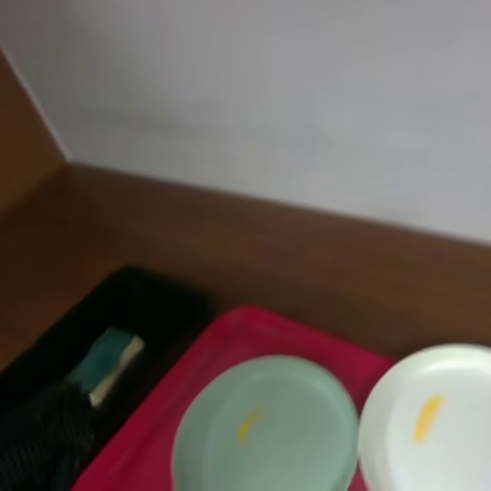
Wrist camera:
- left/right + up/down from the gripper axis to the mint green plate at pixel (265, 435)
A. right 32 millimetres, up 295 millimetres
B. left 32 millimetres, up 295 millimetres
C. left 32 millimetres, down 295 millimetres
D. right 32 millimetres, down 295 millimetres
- C
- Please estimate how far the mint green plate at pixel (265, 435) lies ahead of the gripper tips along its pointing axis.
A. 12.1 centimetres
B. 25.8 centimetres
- B
